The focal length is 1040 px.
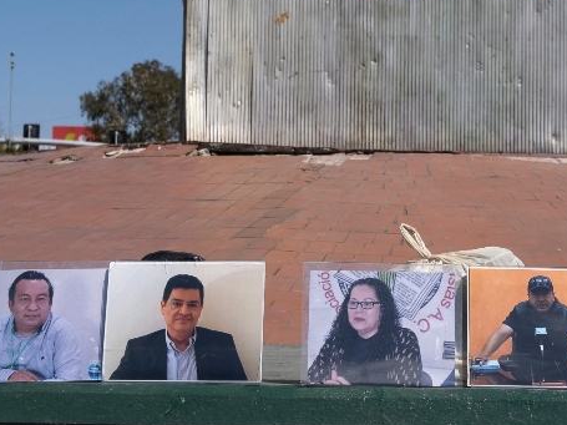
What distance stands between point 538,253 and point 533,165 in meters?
4.66

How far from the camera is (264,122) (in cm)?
1244

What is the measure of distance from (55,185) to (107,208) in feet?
5.18

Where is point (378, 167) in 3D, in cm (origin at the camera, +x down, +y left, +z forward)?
(-46, -97, 1056)

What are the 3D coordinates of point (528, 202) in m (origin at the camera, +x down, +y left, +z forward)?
(-0.08, -2.03, 8.42)

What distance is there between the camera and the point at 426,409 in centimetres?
217

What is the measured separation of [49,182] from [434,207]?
399 centimetres

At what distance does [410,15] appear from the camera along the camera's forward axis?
12.1 metres

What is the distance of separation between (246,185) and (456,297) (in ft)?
23.8

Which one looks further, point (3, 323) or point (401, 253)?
point (401, 253)

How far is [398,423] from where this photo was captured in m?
2.18

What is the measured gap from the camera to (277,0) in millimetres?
12285

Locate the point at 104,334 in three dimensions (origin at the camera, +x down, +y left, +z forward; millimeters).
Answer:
(278, 404, 2401)

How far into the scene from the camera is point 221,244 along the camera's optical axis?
6.88m

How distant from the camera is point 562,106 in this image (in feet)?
39.6

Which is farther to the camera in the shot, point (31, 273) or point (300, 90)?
point (300, 90)

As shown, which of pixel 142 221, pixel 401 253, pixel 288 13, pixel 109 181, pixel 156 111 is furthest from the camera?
pixel 156 111

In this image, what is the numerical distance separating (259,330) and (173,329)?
20cm

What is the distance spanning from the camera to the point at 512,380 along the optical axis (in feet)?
7.24

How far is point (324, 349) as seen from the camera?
7.45ft

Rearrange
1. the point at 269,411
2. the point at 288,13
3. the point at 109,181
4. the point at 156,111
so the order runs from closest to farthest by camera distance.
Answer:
the point at 269,411 → the point at 109,181 → the point at 288,13 → the point at 156,111

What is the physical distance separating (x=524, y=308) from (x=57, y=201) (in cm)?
726

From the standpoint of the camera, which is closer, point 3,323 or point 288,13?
point 3,323
